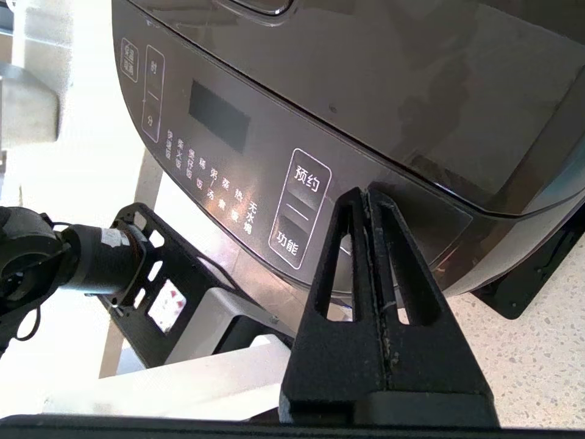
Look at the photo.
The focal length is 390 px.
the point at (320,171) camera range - 5.4 inches
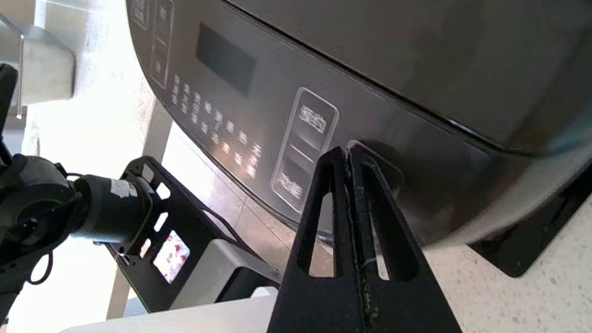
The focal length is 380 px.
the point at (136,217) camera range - 20.2 inches
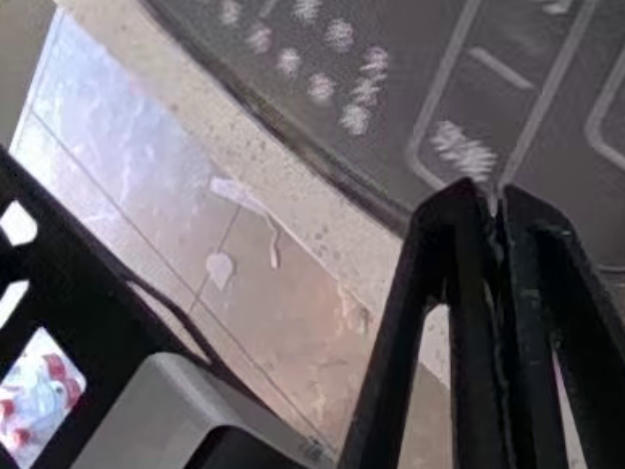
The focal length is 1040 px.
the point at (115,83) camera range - 21.6 inches
